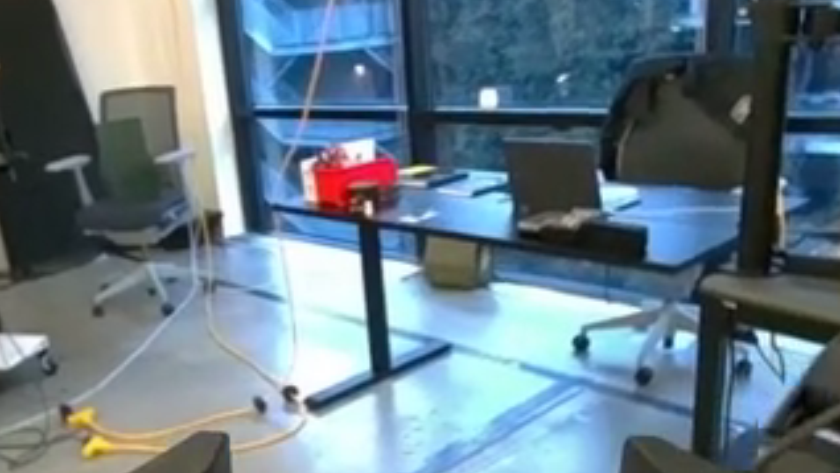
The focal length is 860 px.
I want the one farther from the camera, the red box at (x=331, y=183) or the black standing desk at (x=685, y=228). the red box
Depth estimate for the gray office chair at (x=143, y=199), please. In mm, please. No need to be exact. 4725 millimeters
